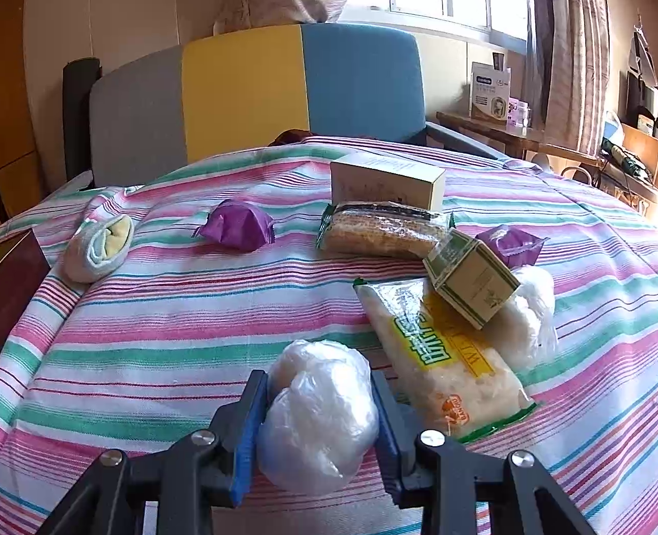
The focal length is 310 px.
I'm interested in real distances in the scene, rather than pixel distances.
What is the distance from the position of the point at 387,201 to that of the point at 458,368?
17.5 cm

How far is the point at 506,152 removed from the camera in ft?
2.569

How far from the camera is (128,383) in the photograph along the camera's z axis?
127 millimetres

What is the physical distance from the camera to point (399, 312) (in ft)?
0.485

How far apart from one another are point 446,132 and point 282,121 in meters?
0.478

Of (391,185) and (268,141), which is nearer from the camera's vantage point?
(391,185)

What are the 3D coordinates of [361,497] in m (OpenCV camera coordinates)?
(0.013, 0.081, 0.089)

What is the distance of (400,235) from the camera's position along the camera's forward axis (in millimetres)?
215

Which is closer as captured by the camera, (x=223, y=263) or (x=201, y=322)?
(x=201, y=322)

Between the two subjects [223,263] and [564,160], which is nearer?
[223,263]

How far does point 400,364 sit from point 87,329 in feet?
0.631

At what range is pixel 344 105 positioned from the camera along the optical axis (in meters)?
0.848

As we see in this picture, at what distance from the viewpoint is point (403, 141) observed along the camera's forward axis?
0.914m

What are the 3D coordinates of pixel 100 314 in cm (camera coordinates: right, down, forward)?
(-15.5, 2.9, 17.0)

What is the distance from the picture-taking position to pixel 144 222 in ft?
0.962

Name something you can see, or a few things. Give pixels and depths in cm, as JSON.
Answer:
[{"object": "plastic bag", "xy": [318, 418], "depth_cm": 7.9}, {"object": "striped cloth", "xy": [170, 326], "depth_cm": 16.6}, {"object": "tan box", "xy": [387, 181], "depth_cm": 25.6}, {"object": "rolled sock", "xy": [99, 245], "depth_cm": 18.9}, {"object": "noodle pack", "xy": [384, 234], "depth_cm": 21.7}, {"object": "yellow bag", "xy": [445, 357], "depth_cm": 12.4}]

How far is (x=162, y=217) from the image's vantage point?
0.980 feet

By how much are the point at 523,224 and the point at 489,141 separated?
811 mm
